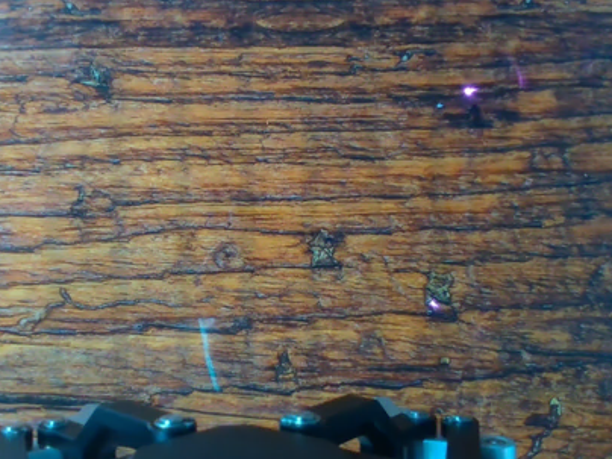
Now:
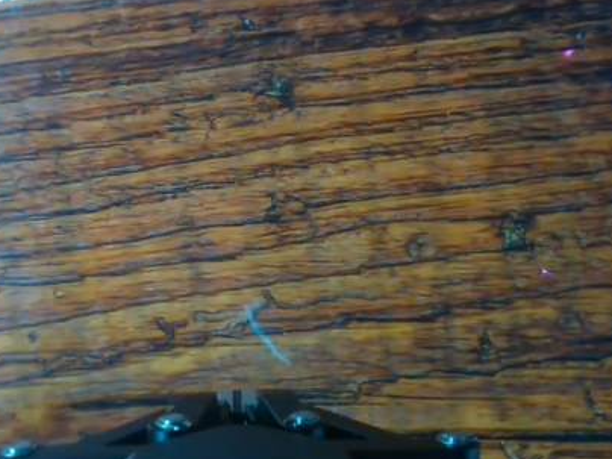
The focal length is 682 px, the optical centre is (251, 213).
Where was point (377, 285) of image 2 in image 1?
[180, 292]
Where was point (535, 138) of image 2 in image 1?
[352, 157]
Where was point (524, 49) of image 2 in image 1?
[349, 66]
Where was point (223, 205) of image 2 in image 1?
[26, 194]
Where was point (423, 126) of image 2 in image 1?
[241, 133]
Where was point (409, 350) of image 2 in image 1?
[206, 363]
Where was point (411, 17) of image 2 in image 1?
[239, 21]
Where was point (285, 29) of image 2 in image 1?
[109, 18]
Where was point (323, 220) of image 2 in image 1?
[130, 220]
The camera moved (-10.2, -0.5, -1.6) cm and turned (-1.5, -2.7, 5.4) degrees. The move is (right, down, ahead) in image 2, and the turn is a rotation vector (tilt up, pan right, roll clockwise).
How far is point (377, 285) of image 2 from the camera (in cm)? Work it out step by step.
Same point in image 1: (180, 292)
Lens distortion: small
Corrected for the turn = (180, 292) rotated by (1.5, 2.7, -5.4) degrees = (219, 279)
Shift in x = 219 − 377 = -158 px
Pixels from centre = 219 − 251 = -32 px
Depth = (focal length × move right − pixels from centre × move ahead) / shift = (682 × (-10.2) − (-32) × (-1.6)) / (-158) = (-6956.4 − 51.2) / (-158) = -7007.6 / (-158) = 44.4 cm
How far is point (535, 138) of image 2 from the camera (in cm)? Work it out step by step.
Same point in image 1: (352, 157)
Lens distortion: small
Corrected for the turn = (352, 157) rotated by (1.5, 2.7, -5.4) degrees = (379, 128)
Shift in x = 379 − 535 = -156 px
Pixels from centre = 379 − 251 = 128 px
Depth = (focal length × move right − pixels from centre × move ahead) / shift = (682 × (-10.2) − 128 × (-1.6)) / (-156) = (-6956.4 − (-204.8)) / (-156) = -6751.6 / (-156) = 43.3 cm
